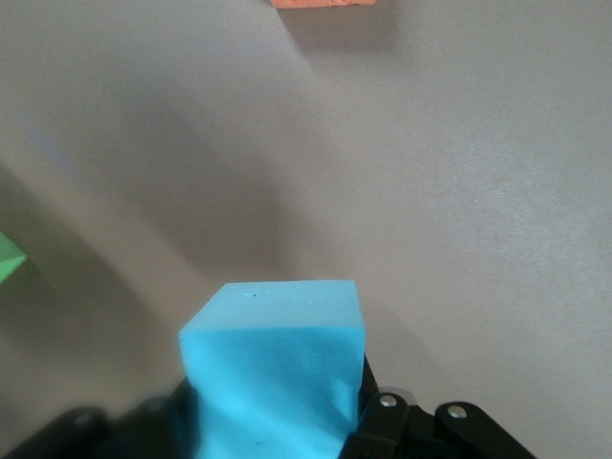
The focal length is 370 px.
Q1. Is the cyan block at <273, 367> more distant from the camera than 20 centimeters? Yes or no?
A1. No

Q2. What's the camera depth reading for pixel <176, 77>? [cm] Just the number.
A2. 24.6

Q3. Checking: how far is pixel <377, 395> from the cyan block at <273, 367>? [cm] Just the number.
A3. 3.4

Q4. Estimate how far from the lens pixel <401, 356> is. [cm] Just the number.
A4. 27.3

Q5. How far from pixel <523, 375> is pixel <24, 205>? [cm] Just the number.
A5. 39.6

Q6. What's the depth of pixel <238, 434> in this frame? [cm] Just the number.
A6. 12.2

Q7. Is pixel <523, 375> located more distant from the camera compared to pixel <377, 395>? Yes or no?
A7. Yes

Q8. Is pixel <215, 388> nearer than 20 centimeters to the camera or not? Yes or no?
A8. Yes

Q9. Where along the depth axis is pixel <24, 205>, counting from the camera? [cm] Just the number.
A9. 28.5

